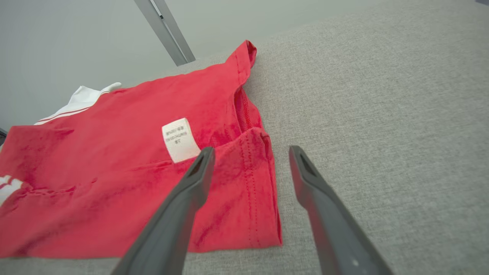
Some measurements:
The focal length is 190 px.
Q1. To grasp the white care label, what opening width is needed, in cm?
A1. I'd say 2.3 centimetres.

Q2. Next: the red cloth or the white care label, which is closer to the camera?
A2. The nearer one is the white care label.

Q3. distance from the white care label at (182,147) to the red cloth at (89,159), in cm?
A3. About 14.7 centimetres.

